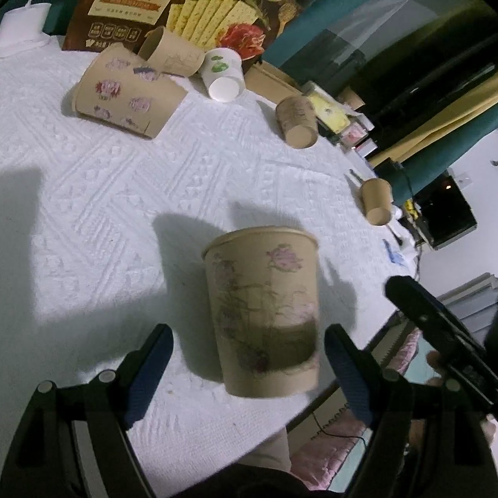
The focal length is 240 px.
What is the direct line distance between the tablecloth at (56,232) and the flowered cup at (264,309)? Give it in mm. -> Just about 129 millimeters.
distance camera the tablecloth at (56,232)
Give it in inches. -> Its depth is about 4.3 inches.
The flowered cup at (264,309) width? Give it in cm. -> About 5.7 centimeters across.
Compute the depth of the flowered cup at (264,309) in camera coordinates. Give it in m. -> Approximately 0.109 meters.
